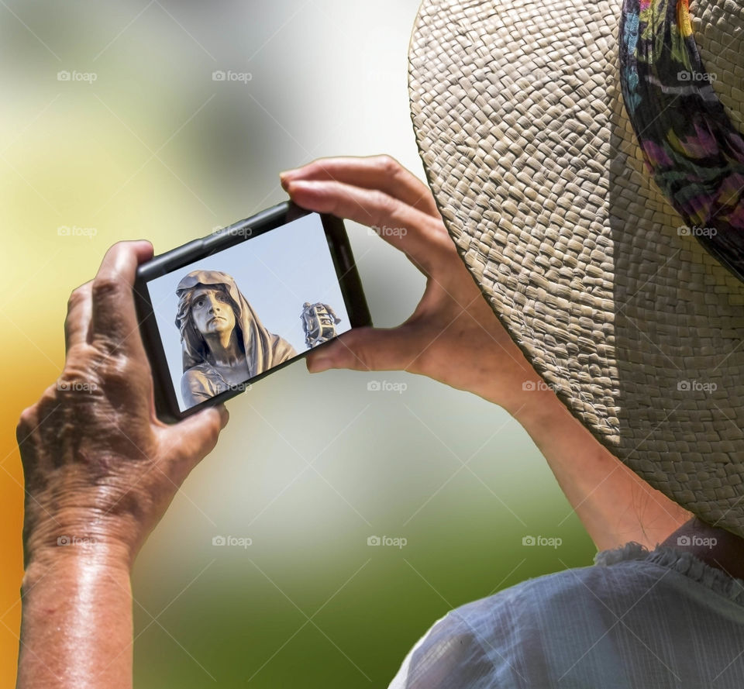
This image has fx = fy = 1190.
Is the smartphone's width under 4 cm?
No
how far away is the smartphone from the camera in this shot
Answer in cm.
Approximately 62.0 cm
